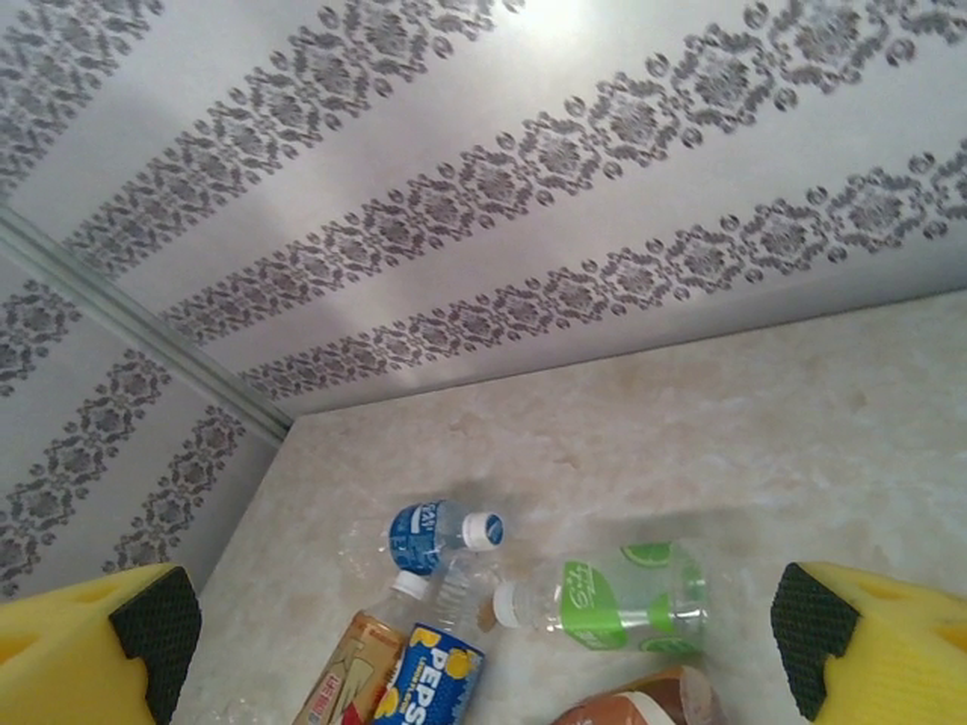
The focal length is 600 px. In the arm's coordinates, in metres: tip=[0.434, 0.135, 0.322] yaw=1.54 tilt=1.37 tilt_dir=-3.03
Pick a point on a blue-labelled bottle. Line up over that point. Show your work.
Blue-labelled bottle: at (411, 539)
Where the gripper would land: below the picture
Gap right in the picture ≈ -0.242 m
Gap up in the picture ≈ 0.239 m
Picture right, in the arm's axes = (cos(yaw), sin(yaw)) = (cos(1.54), sin(1.54)) = (0.031, 1.000)
Picture up, in the arm's axes = (-sin(yaw), cos(yaw)) = (-1.000, 0.031)
Move = gap right × picture right + gap up × picture up = -0.242 × (0.031, 1.000) + 0.239 × (-1.000, 0.031) = (-0.247, -0.235) m
Target = tip + move = (0.434, 0.135) + (-0.247, -0.235) = (0.187, -0.100) m
Length of the move = √((-0.247)² + (-0.235)²) = 0.341 m
Lined up already (within 0.02 m)? 0.341 ≥ 0.02, so no
